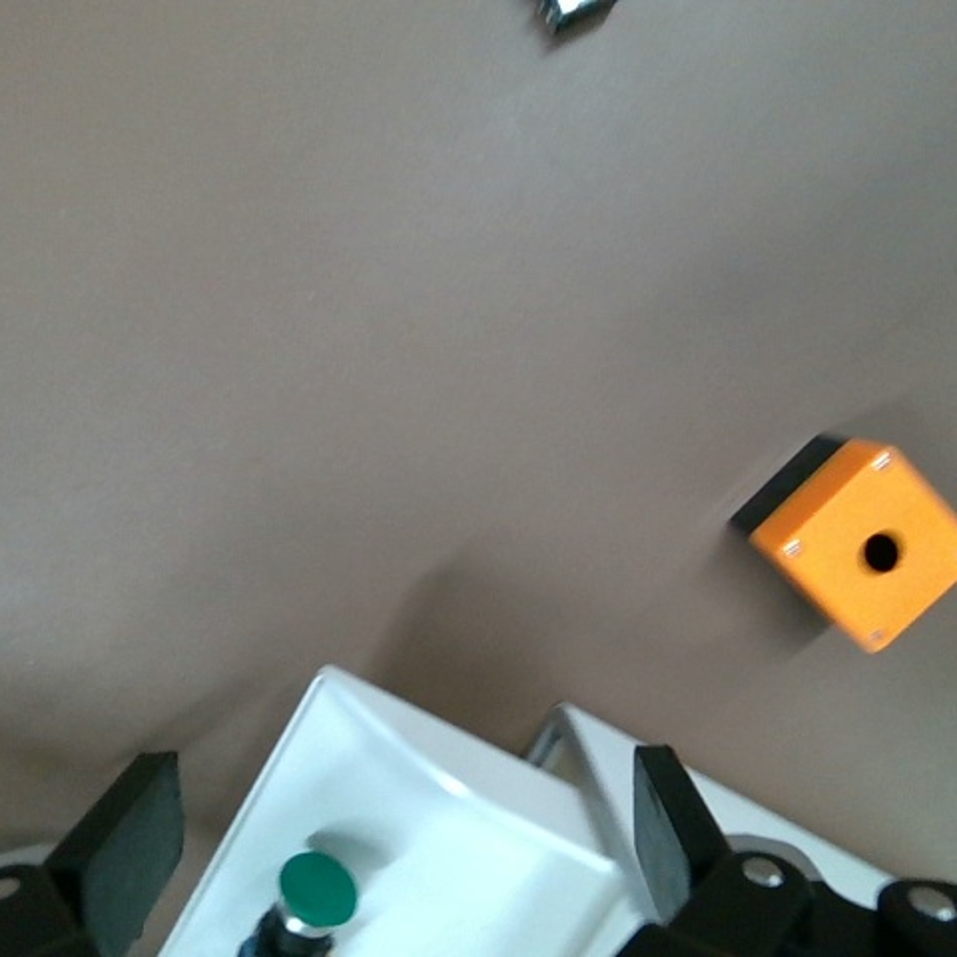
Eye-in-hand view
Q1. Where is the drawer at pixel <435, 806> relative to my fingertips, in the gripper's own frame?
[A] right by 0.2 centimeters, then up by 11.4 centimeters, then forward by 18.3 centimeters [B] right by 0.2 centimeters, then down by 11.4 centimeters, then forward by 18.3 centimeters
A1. [B]

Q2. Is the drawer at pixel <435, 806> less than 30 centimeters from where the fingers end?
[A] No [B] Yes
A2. [B]

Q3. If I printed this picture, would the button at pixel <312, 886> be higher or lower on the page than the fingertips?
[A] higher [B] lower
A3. [B]

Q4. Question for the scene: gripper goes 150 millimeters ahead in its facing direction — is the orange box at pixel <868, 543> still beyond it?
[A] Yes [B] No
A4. [A]

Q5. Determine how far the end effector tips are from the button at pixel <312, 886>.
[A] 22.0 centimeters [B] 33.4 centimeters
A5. [A]

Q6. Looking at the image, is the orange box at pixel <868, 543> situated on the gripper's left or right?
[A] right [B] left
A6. [A]

